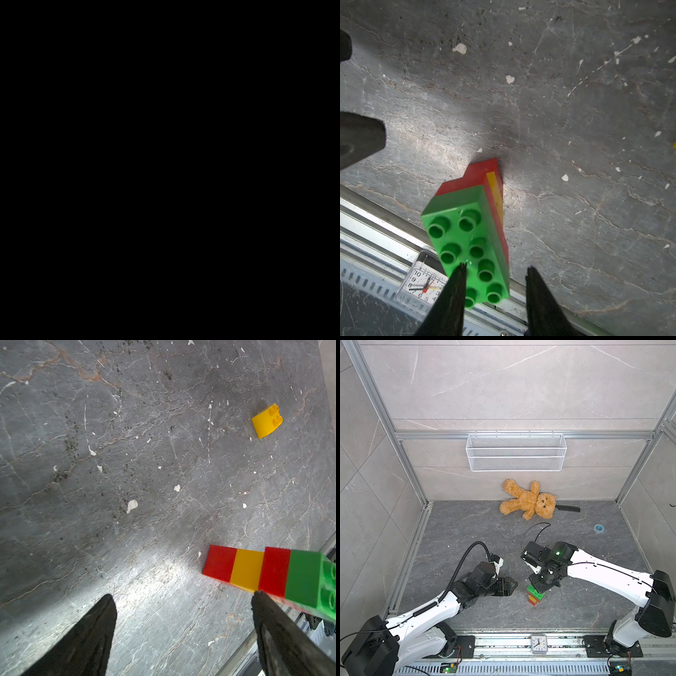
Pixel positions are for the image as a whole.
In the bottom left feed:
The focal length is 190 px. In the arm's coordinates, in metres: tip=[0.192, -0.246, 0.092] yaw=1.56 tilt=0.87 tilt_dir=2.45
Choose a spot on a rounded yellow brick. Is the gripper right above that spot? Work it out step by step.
Rounded yellow brick: pixel (266, 420)
Spot straight below the gripper: (129, 578)
Gap right in the image ≈ 0.189 m
Gap up in the image ≈ 0.189 m
Image right, in the arm's axes = (cos(yaw), sin(yaw)) = (cos(1.56), sin(1.56)) = (0.011, 1.000)
Image up, in the arm's axes = (-sin(yaw), cos(yaw)) = (-1.000, 0.011)
Move = gap right × image right + gap up × image up = 0.189 × (0.011, 1.000) + 0.189 × (-1.000, 0.011) = (-0.187, 0.191) m
New position = tip + move = (0.192, -0.246) + (-0.187, 0.191) = (0.005, -0.055) m
Length of the move = √((-0.187)² + 0.191²) = 0.267 m
Lined up (within 0.02 m)? 0.267 ≥ 0.02, so no
